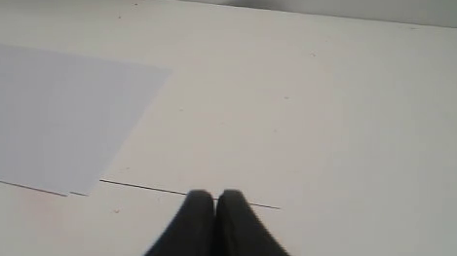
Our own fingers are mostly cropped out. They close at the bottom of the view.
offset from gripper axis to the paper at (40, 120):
155mm left, 88mm down
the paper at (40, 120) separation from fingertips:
372mm
